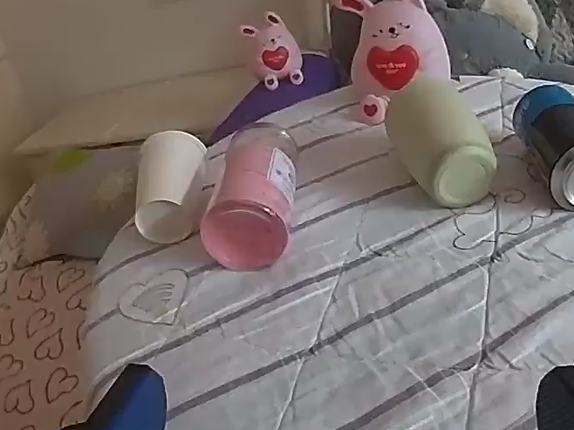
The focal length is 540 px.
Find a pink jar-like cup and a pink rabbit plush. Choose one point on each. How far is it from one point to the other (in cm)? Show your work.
Pink jar-like cup: at (246, 221), depth ≈ 39.7 cm
Pink rabbit plush: at (401, 40), depth ≈ 56.0 cm
Offset across the image ≈ 24.0 cm
Depth offset = 56.0 - 39.7 = 16.3 cm
Straight-line distance = √(offset across the image² + depth offset²) = √(24.0² + 16.3²) = 29.0 cm
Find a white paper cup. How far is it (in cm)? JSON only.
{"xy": [168, 189], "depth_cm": 45.1}
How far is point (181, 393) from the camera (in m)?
0.33
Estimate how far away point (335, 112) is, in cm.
62.5
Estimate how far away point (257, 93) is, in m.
1.12
